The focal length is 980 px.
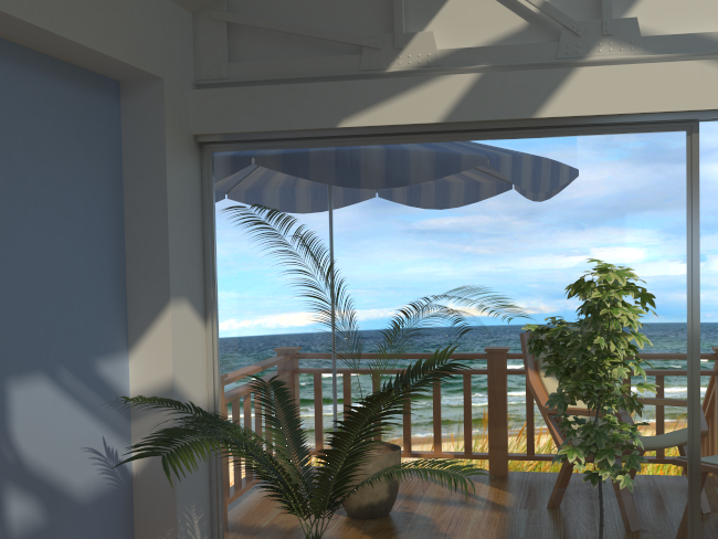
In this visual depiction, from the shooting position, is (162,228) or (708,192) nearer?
(162,228)

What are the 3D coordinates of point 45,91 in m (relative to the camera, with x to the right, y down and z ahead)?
(-1.14, -0.65, 3.61)

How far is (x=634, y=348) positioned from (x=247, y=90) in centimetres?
203

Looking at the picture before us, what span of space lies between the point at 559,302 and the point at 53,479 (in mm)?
2195

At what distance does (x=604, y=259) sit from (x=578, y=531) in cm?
120

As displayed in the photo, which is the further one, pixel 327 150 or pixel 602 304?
pixel 327 150

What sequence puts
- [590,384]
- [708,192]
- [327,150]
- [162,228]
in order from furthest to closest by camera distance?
[708,192], [327,150], [162,228], [590,384]

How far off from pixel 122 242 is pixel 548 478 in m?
2.11

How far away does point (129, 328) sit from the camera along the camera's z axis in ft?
13.8

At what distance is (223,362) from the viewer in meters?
4.58

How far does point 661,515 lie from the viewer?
13.7 ft

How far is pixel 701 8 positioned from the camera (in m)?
4.08

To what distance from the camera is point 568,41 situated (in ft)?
13.6

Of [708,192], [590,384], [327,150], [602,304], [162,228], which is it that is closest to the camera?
[590,384]

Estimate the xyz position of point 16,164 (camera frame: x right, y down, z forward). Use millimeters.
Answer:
(-1185, -364, 3402)

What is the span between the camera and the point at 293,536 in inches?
178

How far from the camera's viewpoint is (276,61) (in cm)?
442

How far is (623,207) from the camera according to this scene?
4.18 metres

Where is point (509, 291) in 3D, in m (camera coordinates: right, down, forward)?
(0.66, 0.10, 4.29)

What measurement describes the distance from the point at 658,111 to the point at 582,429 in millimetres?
1378

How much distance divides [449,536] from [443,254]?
127cm

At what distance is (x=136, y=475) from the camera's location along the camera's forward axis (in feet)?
13.9

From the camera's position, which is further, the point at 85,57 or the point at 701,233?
the point at 701,233
